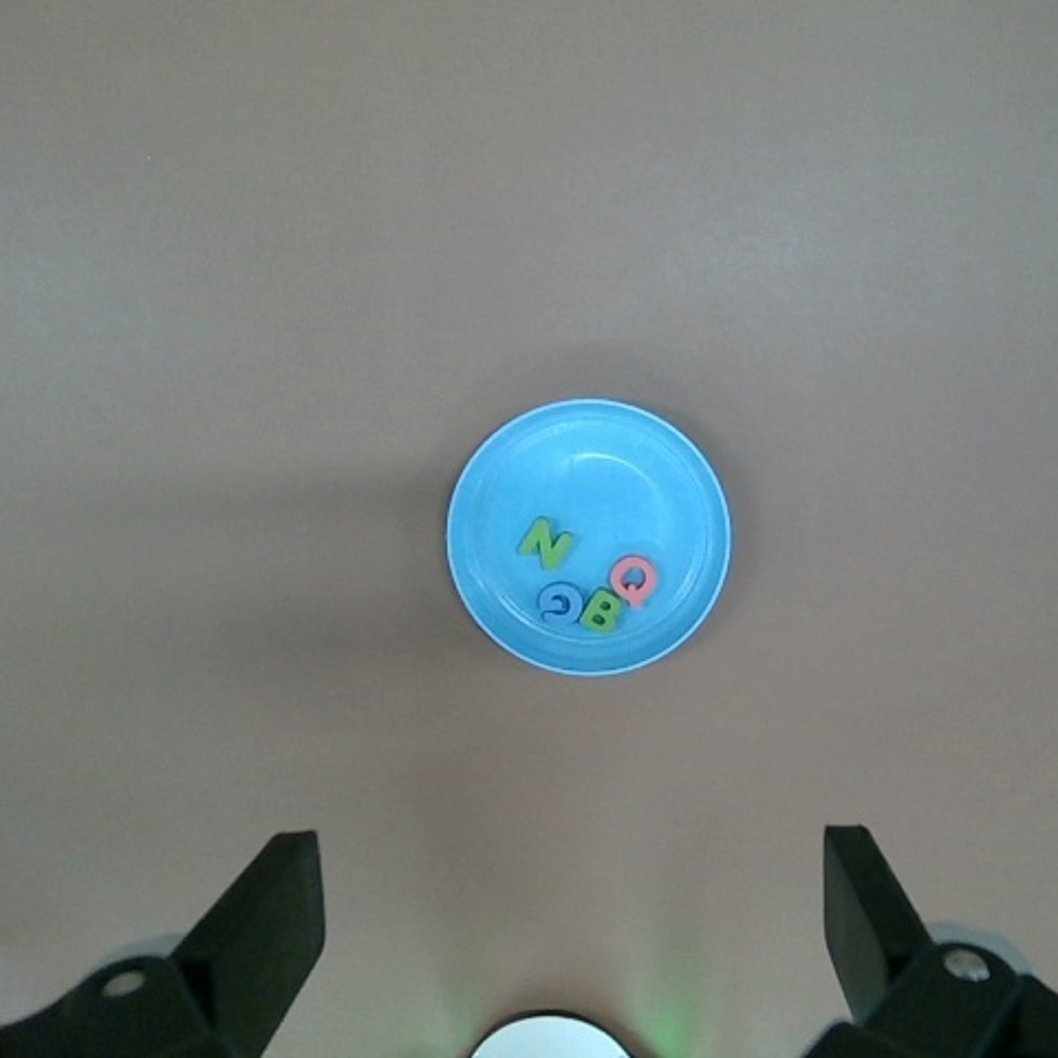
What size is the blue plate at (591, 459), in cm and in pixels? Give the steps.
True size ≈ 19.9 cm
Edge pixels: (446, 537), (730, 537)
Size in pixels = 730 − 446 = 284 px
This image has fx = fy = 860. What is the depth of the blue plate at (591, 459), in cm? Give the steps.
Distance = focal length × true size / size in pixels = 860 × 19.9 / 284 = 60.3 cm
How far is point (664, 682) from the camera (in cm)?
64.5
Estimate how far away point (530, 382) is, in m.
0.597
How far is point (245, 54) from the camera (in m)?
0.552
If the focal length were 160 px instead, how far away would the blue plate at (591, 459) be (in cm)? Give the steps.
Distance = focal length × true size / size in pixels = 160 × 19.9 / 284 = 11.2 cm
